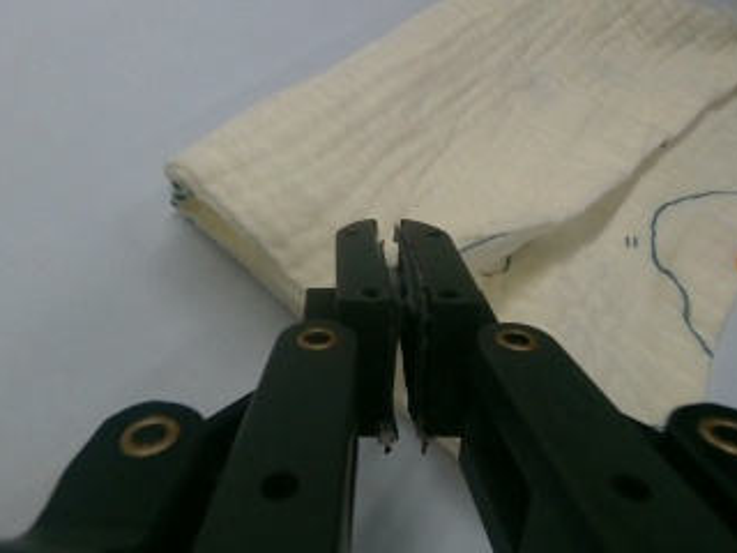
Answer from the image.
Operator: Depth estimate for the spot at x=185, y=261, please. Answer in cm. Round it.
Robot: 15 cm
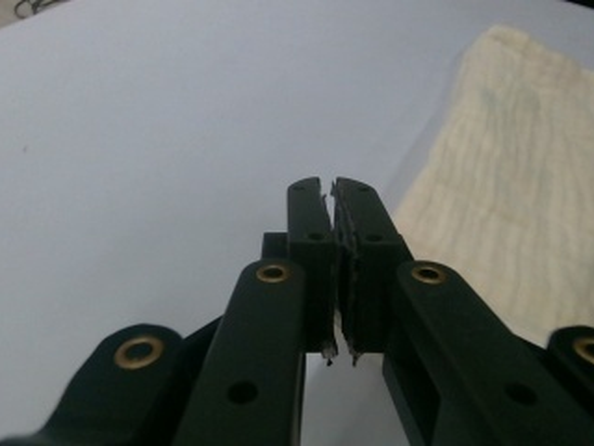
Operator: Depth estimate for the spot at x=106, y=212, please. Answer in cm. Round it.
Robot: 19 cm
